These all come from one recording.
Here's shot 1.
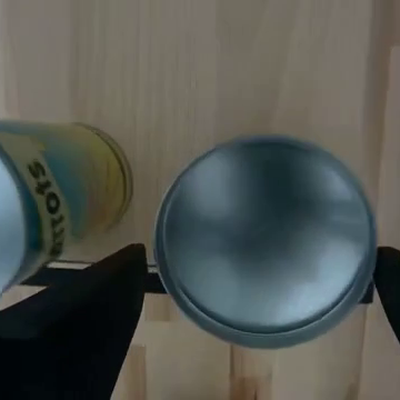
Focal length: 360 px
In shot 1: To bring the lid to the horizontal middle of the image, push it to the left.
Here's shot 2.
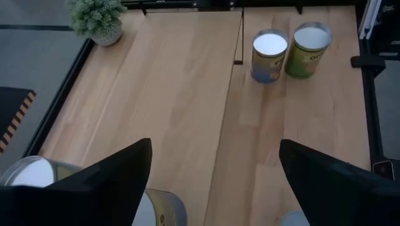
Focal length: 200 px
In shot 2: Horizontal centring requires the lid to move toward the right.
